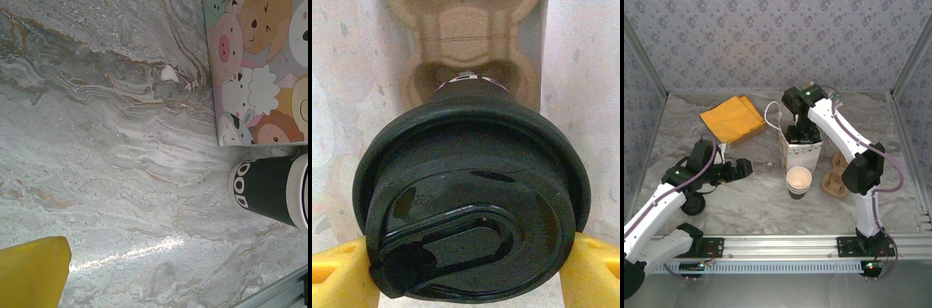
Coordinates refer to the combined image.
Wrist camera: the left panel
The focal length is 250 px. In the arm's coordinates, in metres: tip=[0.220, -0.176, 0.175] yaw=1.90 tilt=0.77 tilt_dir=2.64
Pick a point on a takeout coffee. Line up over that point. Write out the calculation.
Takeout coffee: pixel (306, 192)
Spot straight below the gripper: (88, 200)
Offset right in the image ≈ 0.160 m
Offset up in the image ≈ 0.007 m
Image right, in the arm's axes = (cos(yaw), sin(yaw)) = (cos(1.90), sin(1.90)) = (-0.323, 0.946)
Image up, in the arm's axes = (-sin(yaw), cos(yaw)) = (-0.946, -0.323)
Move = offset right × image right + offset up × image up = 0.160 × (-0.323, 0.946) + 0.007 × (-0.946, -0.323) = (-0.058, 0.149) m
Target = tip + move = (0.220, -0.176) + (-0.058, 0.149) = (0.162, -0.027) m
Distance to move = √((-0.058)² + 0.149²) = 0.160 m
Lined up before moving (within 0.02 m)? 0.160 ≥ 0.02, so no
